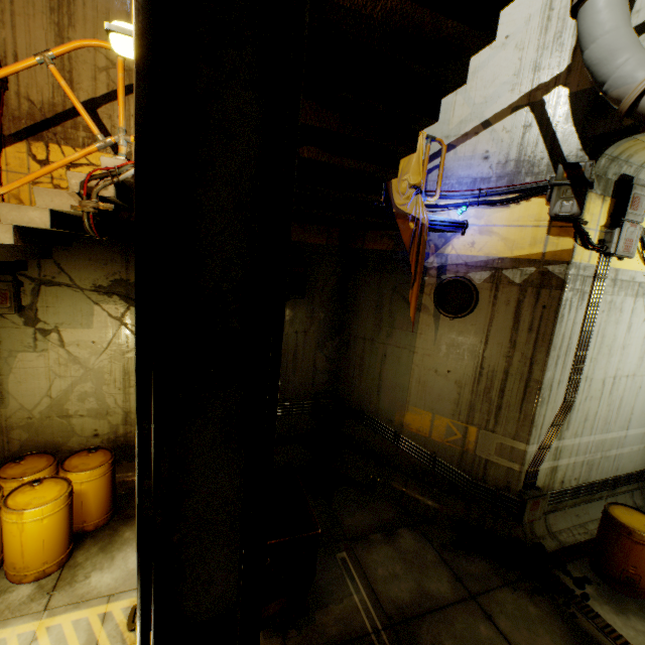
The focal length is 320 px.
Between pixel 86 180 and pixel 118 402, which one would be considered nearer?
pixel 86 180

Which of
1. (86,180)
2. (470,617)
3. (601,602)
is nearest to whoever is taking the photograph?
(86,180)

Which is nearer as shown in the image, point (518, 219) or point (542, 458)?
point (518, 219)

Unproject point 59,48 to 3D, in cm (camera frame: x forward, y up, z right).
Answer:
(380, 322, -309)

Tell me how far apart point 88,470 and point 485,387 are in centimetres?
722

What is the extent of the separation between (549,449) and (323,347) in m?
5.01

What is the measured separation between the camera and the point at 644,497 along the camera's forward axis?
305 inches

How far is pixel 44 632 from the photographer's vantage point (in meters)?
4.11

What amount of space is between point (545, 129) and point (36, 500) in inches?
384

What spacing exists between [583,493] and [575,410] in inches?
85.0

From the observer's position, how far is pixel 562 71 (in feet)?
16.9

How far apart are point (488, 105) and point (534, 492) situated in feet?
23.5

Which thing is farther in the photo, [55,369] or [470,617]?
[55,369]

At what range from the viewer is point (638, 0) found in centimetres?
448

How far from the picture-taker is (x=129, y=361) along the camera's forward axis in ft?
21.2

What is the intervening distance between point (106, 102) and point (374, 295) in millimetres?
6114

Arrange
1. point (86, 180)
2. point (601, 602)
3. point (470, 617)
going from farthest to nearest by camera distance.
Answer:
point (601, 602) > point (470, 617) > point (86, 180)

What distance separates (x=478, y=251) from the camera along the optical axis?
19.9 ft

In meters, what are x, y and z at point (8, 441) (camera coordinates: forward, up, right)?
(6.04, -2.23, -5.87)

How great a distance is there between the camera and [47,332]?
5.91 metres

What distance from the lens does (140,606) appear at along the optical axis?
1485mm

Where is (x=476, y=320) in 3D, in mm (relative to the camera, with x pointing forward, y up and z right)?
(6203, 29, 2956)

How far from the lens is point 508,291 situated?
5855 mm
